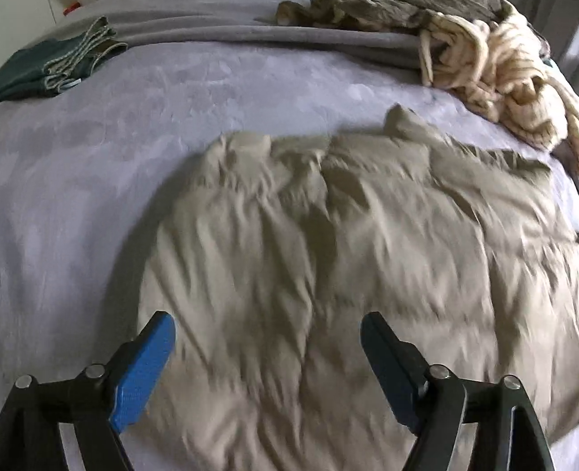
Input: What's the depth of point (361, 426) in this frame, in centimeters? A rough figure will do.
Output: Around 13 cm
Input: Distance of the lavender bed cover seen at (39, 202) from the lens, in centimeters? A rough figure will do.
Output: Around 19 cm
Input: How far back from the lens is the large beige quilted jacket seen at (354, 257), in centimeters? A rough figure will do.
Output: Around 17 cm
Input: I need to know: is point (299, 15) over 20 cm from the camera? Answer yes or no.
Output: Yes
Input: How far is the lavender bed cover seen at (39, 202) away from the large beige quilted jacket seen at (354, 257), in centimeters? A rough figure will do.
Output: Around 30 cm
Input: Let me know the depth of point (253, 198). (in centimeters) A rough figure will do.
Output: Around 19 cm
